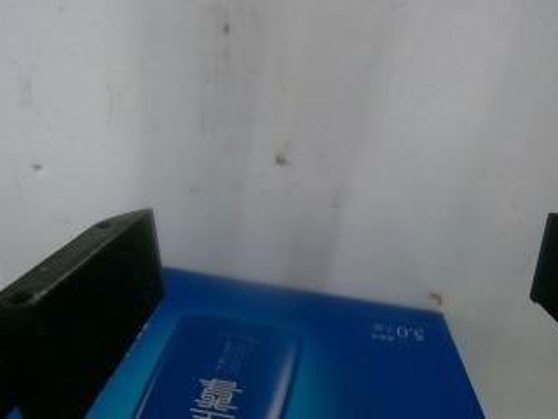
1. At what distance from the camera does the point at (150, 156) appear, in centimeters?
Around 23.8 centimeters.
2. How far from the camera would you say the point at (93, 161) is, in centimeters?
Around 24.6 centimeters.
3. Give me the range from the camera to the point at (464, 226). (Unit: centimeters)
Around 22.2 centimeters.
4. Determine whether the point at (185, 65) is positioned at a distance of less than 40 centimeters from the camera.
Yes.
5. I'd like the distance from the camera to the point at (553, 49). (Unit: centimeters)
Around 18.3 centimeters.
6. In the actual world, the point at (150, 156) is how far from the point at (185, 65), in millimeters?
Around 59 millimeters.
